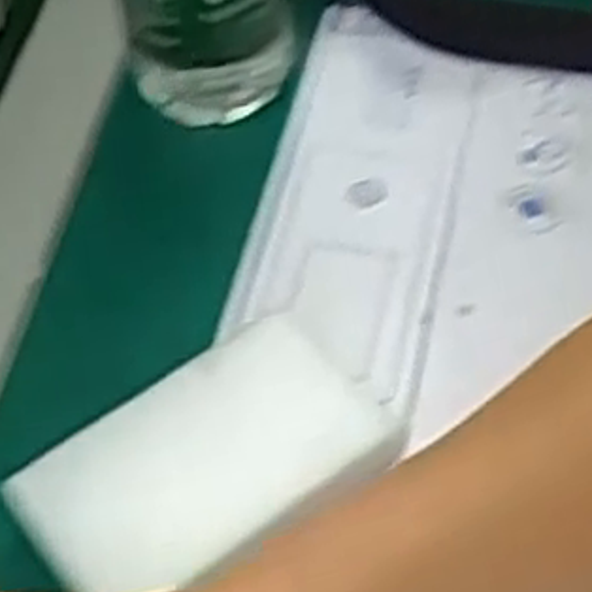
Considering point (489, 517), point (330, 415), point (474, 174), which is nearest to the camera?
point (489, 517)

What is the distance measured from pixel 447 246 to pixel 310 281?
0.177 ft

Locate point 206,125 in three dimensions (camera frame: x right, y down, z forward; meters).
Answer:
(-0.034, -0.065, 0.529)

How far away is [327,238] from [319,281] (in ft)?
0.08

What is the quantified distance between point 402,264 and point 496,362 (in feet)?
0.16

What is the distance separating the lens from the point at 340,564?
0.35 meters

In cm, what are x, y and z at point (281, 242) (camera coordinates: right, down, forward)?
(-0.5, -1.9, 47.6)

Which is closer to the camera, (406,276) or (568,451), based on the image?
(568,451)

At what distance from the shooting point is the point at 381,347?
457 mm

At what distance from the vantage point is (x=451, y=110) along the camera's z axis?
0.52 meters

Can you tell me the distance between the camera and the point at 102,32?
1.843 feet

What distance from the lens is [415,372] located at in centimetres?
45.5

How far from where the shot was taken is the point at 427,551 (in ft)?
1.17

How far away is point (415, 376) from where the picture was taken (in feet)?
1.49

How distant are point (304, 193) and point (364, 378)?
0.258 ft

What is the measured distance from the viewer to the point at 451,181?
0.50 metres

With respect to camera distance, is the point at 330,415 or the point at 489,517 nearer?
the point at 489,517

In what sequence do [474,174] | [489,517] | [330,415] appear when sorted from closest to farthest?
[489,517] → [330,415] → [474,174]

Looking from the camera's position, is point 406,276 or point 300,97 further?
point 300,97

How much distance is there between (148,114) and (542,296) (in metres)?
0.17

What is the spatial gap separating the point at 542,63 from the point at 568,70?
0.038 ft

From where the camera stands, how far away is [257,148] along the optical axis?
1.728ft

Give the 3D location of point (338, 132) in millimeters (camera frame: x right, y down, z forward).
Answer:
(16, -61, 515)
